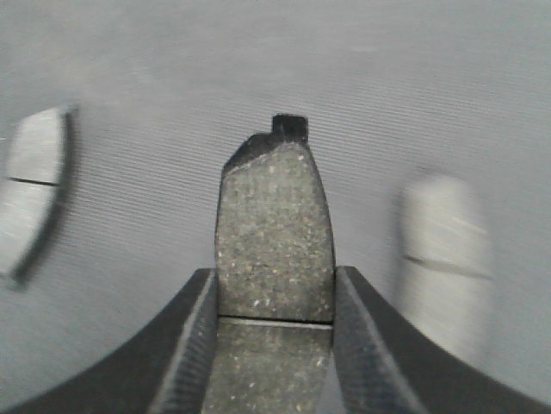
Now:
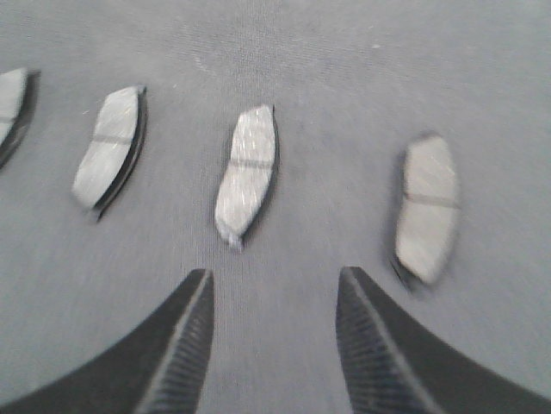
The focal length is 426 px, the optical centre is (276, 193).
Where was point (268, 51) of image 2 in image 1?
[232, 56]
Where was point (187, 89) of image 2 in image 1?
[129, 107]
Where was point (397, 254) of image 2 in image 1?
hidden
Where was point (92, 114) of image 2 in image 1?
[8, 142]
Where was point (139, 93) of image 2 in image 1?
[65, 115]
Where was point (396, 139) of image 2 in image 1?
[397, 175]
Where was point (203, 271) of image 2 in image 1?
on the gripper
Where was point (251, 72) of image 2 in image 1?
[212, 85]
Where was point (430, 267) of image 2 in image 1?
hidden
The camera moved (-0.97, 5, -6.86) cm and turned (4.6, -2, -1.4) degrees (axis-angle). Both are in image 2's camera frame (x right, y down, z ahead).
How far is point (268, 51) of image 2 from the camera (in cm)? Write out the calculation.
In image 1: (232, 56)
Lens distortion: small
Without the rotation = (232, 56) rotated by (-4.6, 2, 1.4) degrees = (251, 92)
Shift in y = 92 - 51 = 41 px
Pixels from centre = 92 - 193 = -101 px
Depth = (focal length * move down - pixels from centre * move ahead) / shift = (426 * 5 - (-101) * (-6.86)) / 41 = (2130 - 692.86) / 41 = 1437.14 / 41 = 35.1 cm
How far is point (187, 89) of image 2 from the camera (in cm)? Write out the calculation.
In image 1: (129, 107)
Lens distortion: small
Without the rotation = (129, 107) rotated by (-4.6, 2, 1.4) degrees = (149, 140)
Shift in y = 140 - 89 = 51 px
Pixels from centre = 140 - 193 = -53 px
Depth = (focal length * move down - pixels from centre * move ahead) / shift = (426 * 5 - (-53) * (-6.86)) / 51 = (2130 - 363.58) / 51 = 1766.42 / 51 = 34.6 cm
